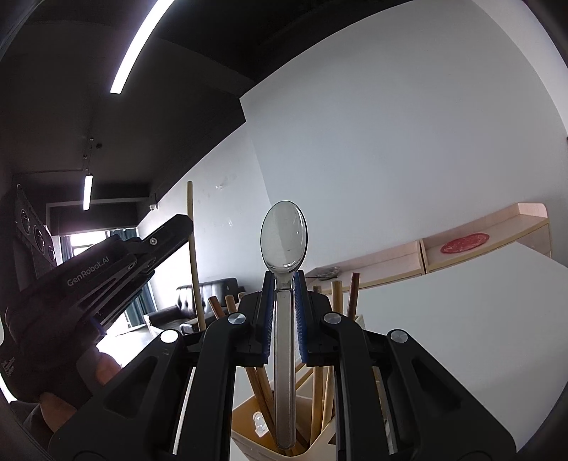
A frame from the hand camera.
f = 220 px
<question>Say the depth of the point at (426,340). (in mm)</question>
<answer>It's 315mm away.</answer>
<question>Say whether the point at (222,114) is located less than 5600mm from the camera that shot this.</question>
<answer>Yes</answer>
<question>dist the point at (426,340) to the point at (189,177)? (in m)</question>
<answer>I'd say 3.071m.</answer>
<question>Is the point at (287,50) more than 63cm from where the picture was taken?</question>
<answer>Yes</answer>
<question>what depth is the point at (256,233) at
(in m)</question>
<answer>Roughly 2.151m from the viewpoint.</answer>
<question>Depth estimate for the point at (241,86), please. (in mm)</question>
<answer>Roughly 1802mm from the viewpoint.</answer>
